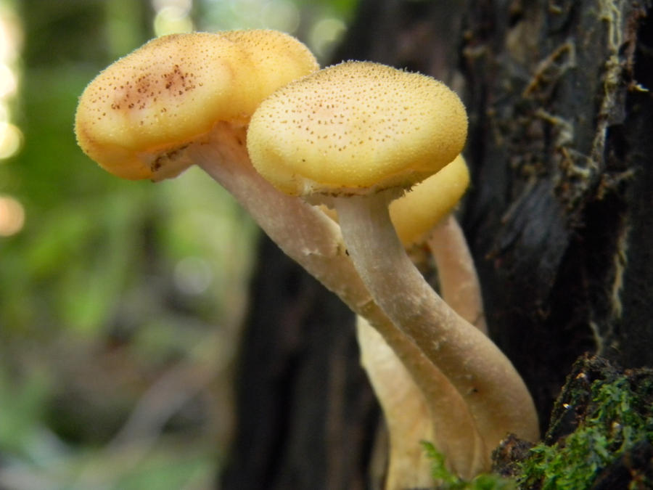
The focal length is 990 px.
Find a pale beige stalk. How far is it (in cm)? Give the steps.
Position in the image: (434, 322)
Opposite edges: (337, 198), (530, 440)
Apparent span = √((530 - 337)² + (440 - 198)²) = 310 px
Real span ≈ 4.2 cm
Distance from the camera = focal length · real span / apparent span = 990 · 4.2 / 310 = 13.4 cm
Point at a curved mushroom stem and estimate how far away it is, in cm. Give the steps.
Position in the image: (341, 281)
Opposite edges: (213, 133), (486, 467)
Apparent span = √((486 - 213)² + (467 - 133)²) = 431 px
Real span ≈ 6.1 cm
Distance from the camera = focal length · real span / apparent span = 990 · 6.1 / 431 = 14.0 cm
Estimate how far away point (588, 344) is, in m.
0.154
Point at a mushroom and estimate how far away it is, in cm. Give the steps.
Position in the image: (210, 136)
Opposite edges: (133, 52), (478, 451)
Apparent span = √((478 - 133)² + (451 - 52)²) = 527 px
Real span ≈ 7.0 cm
Distance from the camera = focal length · real span / apparent span = 990 · 7.0 / 527 = 13.1 cm
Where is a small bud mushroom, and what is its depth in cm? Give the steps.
Position in the image: (360, 178)
Opposite edges: (317, 73), (506, 433)
Apparent span = √((506 - 317)² + (433 - 73)²) = 407 px
Real span ≈ 4.9 cm
Distance from the camera = focal length · real span / apparent span = 990 · 4.9 / 407 = 11.9 cm
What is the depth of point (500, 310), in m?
0.166
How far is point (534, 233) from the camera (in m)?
0.162
